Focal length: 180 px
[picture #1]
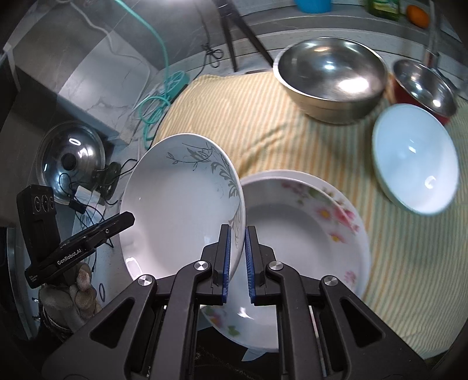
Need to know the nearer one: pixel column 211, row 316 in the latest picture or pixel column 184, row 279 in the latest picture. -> Pixel column 184, row 279 in the latest picture
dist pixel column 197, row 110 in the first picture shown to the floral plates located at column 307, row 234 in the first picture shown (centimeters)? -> 30 centimetres
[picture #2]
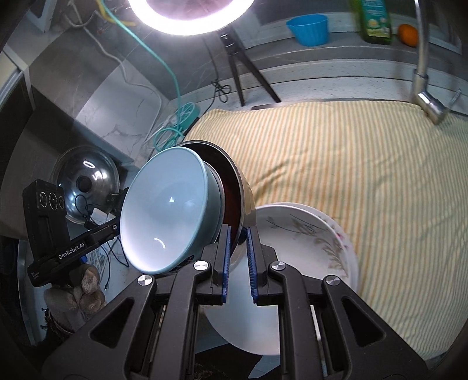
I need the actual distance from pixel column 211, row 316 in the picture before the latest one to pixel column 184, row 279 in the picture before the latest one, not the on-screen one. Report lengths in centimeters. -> 13 centimetres
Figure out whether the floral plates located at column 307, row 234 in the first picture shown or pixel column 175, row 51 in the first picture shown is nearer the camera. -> The floral plates located at column 307, row 234 in the first picture shown
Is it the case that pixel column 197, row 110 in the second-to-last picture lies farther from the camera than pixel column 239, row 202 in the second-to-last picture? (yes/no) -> Yes
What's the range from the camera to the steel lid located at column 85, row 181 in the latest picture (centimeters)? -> 48 centimetres
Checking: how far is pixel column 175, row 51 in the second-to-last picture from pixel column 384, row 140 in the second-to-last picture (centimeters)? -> 61 centimetres
